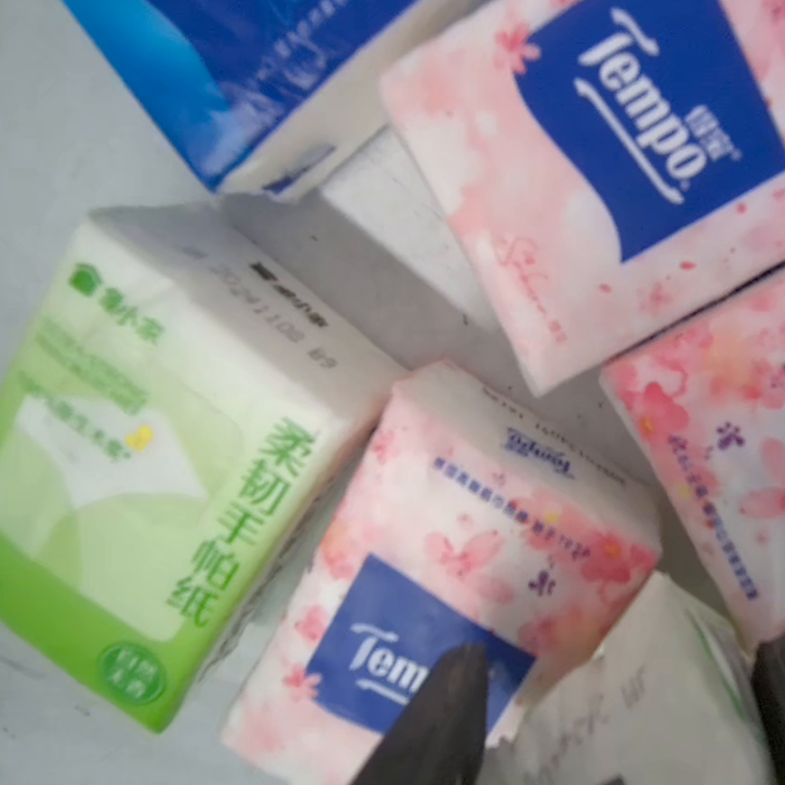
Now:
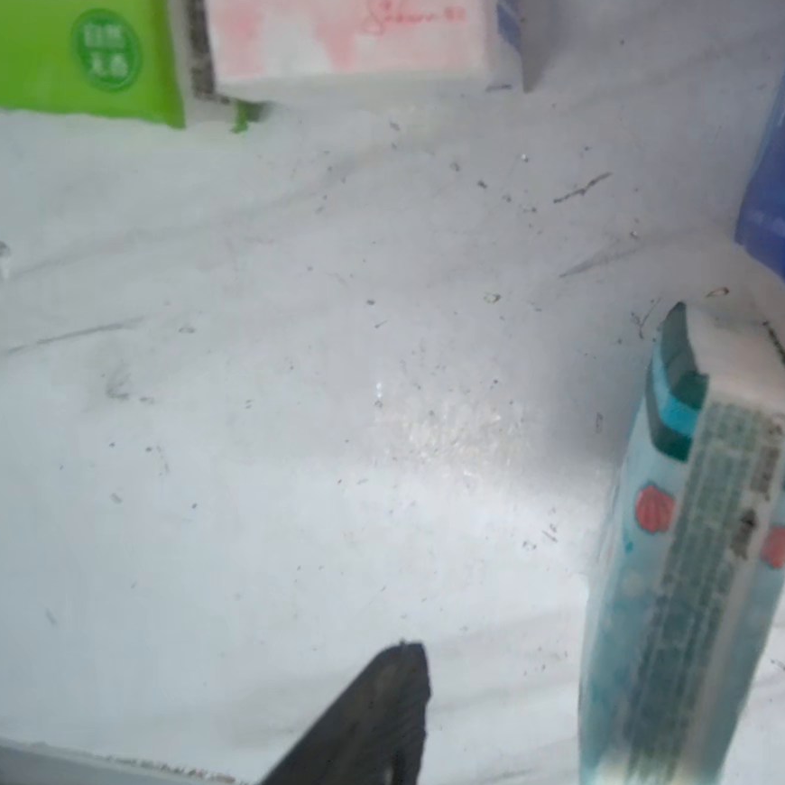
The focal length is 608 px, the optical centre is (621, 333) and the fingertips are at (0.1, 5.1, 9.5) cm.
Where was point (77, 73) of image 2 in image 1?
[94, 671]
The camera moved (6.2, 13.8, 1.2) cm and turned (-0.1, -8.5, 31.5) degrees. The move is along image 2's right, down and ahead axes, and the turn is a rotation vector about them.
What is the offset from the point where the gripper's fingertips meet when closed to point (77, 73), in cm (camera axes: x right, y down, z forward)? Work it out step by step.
Same point in image 1: (94, 671)
Lens distortion: small
With the camera's turn undone = (94, 671) rotated by (0.1, 8.5, -31.5) degrees = (453, 826)
Shift in y = 826 - 73 = 753 px
Pixels from centre = 826 - 333 = 493 px
Depth = (focal length * move down - pixels from centre * move ahead) / shift = (608 * 13.8 - 493 * 1.2) / 753 = (8390.4 - 591.6) / 753 = 7798.8 / 753 = 10.4 cm
Right of the camera ~ -9.3 cm
Down from the camera ~ -4.2 cm
From the fingertips = (right, down, depth) - fingertips = (-9.3, -4.2, 10.4) - (0.1, 5.1, 9.5) = (-9.4, -9.3, 0.9) cm
Is that point where the fingertips would close? no
